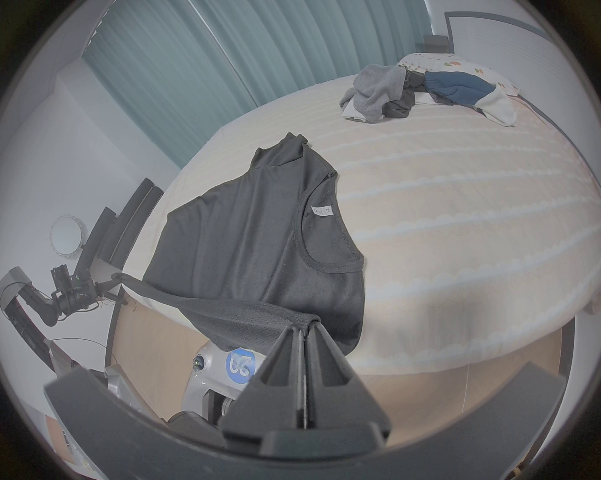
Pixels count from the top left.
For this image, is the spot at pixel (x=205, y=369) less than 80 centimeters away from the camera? yes
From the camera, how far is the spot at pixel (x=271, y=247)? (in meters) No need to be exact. 0.25 meters.
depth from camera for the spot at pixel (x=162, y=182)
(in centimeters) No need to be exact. It's about 187 centimeters away.
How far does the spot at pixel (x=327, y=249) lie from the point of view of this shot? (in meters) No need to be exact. The depth is 0.21 meters.
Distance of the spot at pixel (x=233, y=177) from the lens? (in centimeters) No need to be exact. Close to 45 centimeters.
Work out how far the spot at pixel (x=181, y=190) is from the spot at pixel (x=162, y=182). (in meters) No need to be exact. Best guess: 2.01 meters.
